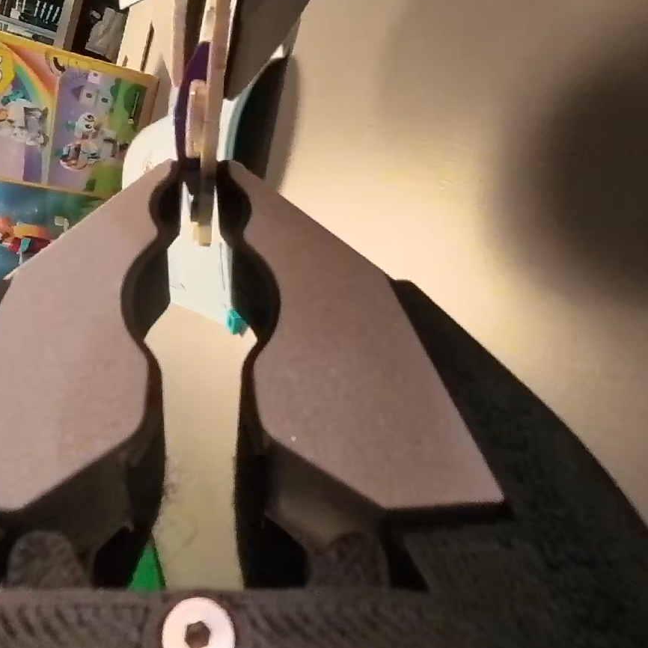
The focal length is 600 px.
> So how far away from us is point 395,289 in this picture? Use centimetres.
Point 395,289 lies at roughly 10 centimetres from the camera.
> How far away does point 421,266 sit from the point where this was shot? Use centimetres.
Along the camera's viewing axis, point 421,266 is 16 centimetres out.
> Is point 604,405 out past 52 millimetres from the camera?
Yes
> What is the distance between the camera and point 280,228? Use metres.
From the viewpoint of this photo, point 280,228 is 0.11 metres away.
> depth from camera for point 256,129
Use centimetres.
Point 256,129 sits 27 centimetres from the camera.
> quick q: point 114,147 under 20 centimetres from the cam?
No
